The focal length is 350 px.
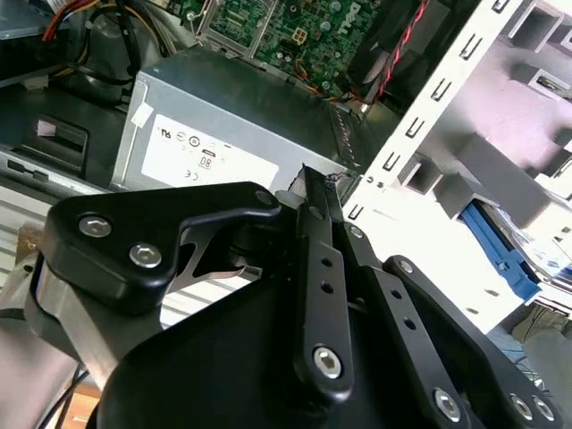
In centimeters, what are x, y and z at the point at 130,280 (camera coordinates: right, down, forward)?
(-2.9, 1.3, 6.7)

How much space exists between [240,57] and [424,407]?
0.297 meters

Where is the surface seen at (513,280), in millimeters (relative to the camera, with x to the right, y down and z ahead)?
(178, 53, 272)

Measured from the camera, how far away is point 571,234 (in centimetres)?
36.8

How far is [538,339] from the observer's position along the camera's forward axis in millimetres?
1550

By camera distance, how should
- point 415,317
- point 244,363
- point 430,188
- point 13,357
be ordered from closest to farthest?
point 244,363 → point 415,317 → point 430,188 → point 13,357

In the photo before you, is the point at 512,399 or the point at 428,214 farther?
the point at 428,214

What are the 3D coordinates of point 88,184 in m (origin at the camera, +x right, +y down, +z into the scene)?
(-0.124, -0.018, 0.222)

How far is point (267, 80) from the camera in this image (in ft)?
0.998

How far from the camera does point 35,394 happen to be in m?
0.380

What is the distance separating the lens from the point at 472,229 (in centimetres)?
34.1

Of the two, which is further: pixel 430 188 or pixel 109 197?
pixel 430 188

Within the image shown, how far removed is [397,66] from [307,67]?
0.146m

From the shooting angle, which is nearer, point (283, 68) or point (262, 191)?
point (262, 191)

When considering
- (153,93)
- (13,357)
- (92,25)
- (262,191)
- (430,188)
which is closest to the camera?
(262,191)

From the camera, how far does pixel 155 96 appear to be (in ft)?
0.648

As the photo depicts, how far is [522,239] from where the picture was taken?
31.8 cm

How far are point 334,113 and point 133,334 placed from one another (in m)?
0.283

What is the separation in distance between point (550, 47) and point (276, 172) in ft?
0.936

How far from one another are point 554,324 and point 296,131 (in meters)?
1.818

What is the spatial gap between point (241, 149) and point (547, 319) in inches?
72.17

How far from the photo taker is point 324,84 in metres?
0.324

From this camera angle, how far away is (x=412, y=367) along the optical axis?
0.227 feet
